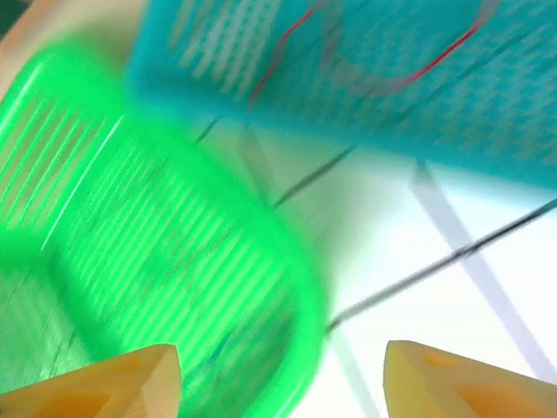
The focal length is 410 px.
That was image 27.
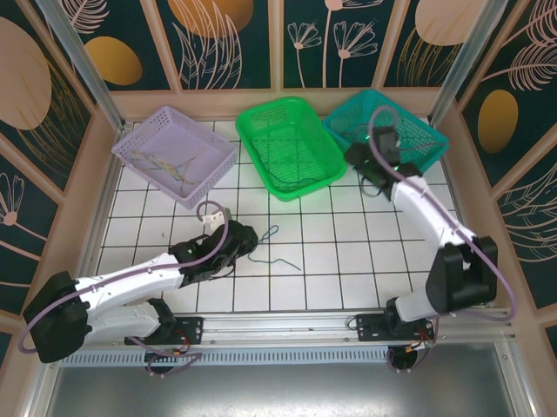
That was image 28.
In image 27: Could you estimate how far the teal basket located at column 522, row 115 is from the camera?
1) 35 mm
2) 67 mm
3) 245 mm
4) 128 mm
3
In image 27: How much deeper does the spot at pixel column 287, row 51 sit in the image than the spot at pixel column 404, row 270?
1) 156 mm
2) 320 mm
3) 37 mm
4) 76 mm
4
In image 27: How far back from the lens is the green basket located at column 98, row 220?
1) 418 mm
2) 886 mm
1
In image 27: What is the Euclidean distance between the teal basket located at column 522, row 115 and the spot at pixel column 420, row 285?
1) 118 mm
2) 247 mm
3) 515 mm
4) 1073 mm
1
